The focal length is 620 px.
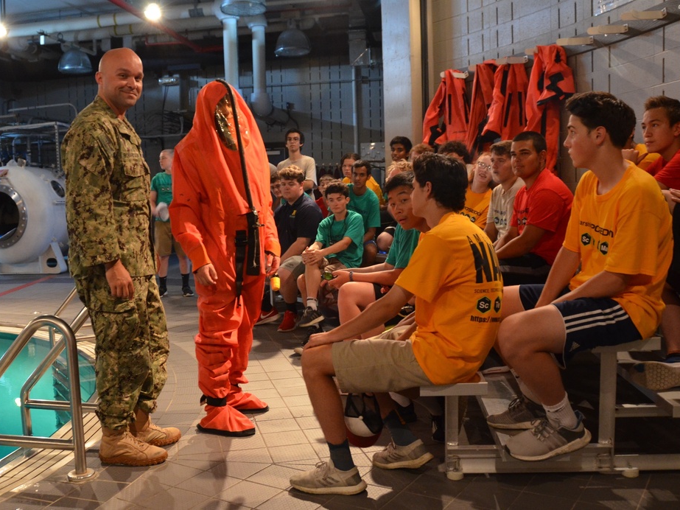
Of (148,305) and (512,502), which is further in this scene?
(148,305)

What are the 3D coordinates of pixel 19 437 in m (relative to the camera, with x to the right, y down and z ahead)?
(-1.37, 0.78, 2.68)

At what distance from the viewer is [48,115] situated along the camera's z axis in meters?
15.5

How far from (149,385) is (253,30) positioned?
9550 millimetres

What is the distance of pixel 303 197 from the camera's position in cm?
559

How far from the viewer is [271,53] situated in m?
13.1

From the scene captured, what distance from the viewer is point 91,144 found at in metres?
2.49

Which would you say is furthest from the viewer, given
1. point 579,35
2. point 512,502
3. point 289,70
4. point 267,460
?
point 289,70

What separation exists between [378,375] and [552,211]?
1613mm

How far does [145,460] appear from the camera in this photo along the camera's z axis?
8.82 ft

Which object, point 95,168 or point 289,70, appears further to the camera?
point 289,70

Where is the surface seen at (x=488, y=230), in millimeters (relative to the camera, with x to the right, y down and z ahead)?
(996, -165, 4161)

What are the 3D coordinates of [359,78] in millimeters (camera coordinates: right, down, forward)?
(400, -3542, 12512)

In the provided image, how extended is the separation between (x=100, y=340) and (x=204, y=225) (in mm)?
745

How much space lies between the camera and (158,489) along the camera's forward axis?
2471mm

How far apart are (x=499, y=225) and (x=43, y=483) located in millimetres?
2919

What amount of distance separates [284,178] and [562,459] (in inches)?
141

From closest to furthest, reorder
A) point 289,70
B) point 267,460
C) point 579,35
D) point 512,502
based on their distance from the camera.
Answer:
1. point 512,502
2. point 267,460
3. point 579,35
4. point 289,70

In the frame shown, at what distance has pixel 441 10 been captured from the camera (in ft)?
23.1

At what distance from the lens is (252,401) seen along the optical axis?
336 centimetres

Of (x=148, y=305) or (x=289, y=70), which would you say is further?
(x=289, y=70)

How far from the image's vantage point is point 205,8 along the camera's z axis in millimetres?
10636

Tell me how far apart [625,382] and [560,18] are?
11.4 ft
